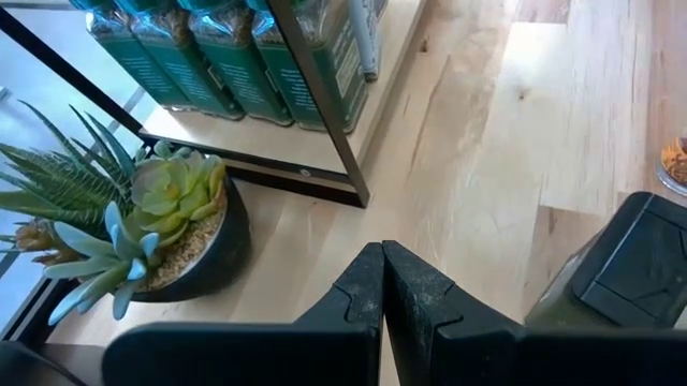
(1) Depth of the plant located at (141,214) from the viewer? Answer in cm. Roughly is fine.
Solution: ~20 centimetres.
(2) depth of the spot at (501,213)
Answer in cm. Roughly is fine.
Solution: ~23 centimetres.
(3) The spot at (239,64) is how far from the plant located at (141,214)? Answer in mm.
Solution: ~105 millimetres.
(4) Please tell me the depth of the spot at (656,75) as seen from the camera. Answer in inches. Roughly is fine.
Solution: ~10 inches.
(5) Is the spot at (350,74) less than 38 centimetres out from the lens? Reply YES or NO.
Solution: YES.
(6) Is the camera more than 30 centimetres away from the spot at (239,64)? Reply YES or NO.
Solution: NO.
